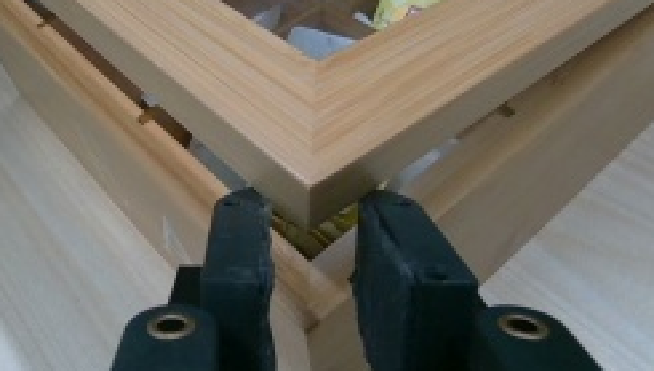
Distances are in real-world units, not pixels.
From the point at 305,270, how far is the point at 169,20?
56mm

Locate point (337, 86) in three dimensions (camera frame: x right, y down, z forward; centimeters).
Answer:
(0.1, -1.6, 9.6)

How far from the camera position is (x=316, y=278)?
0.116m

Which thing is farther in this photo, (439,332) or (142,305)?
(142,305)

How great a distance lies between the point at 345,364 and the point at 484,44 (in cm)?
8.4

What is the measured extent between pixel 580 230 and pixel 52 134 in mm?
232

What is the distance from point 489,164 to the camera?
0.480ft

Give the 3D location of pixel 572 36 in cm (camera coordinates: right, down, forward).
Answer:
(5.1, -3.1, 12.7)

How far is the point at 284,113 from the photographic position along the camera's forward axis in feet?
0.299

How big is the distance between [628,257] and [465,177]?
0.351 feet

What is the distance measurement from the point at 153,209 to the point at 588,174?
15.8 cm

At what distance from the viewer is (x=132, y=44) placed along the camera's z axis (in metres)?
0.105

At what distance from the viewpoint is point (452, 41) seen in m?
0.111

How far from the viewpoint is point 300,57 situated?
0.329 feet

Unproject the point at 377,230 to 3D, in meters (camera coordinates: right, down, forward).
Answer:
(0.007, 0.006, 0.084)

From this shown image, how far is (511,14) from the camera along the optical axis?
0.404 feet

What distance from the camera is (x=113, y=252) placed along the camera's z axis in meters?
0.223

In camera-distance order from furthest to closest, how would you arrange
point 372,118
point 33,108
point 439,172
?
point 33,108 > point 439,172 > point 372,118

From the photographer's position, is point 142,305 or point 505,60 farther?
point 142,305

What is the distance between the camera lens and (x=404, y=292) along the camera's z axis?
0.072 meters

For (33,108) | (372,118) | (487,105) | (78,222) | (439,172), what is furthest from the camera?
(33,108)
